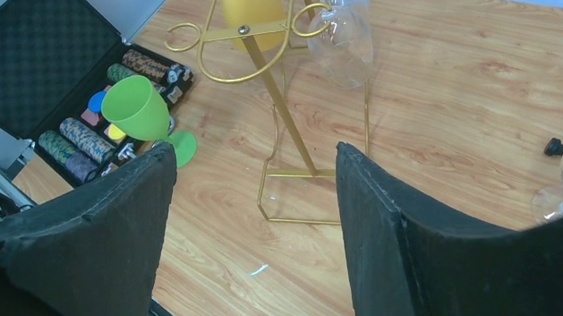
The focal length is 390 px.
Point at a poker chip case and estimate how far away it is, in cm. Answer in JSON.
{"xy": [23, 70], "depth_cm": 75.5}
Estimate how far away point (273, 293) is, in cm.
51.4
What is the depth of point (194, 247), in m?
0.58
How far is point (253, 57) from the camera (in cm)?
34.0
